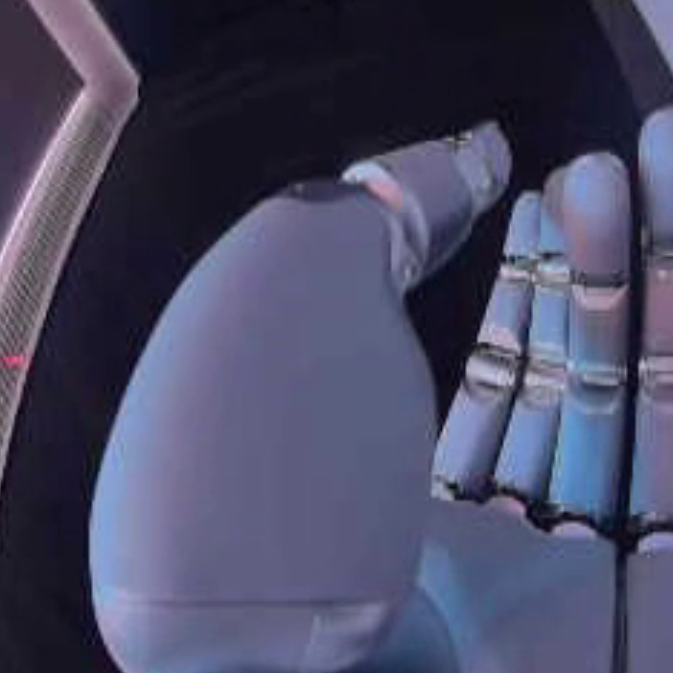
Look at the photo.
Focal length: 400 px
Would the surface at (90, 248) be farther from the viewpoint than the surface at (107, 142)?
nope
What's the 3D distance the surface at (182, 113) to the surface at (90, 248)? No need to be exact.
50 centimetres
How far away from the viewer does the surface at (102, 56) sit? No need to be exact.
146 centimetres
